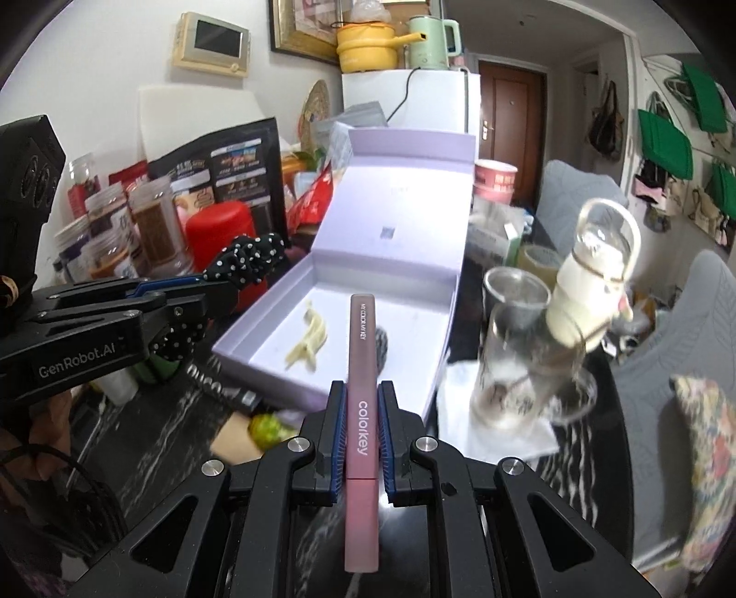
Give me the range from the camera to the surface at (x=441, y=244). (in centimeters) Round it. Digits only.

37

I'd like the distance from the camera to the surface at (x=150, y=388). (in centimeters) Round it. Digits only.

29

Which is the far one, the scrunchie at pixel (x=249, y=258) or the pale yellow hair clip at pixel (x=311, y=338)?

pale yellow hair clip

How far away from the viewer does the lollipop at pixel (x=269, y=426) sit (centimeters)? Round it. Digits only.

19

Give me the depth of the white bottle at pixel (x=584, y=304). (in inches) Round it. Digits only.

10

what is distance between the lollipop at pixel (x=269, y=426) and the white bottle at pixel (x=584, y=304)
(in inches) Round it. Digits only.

14

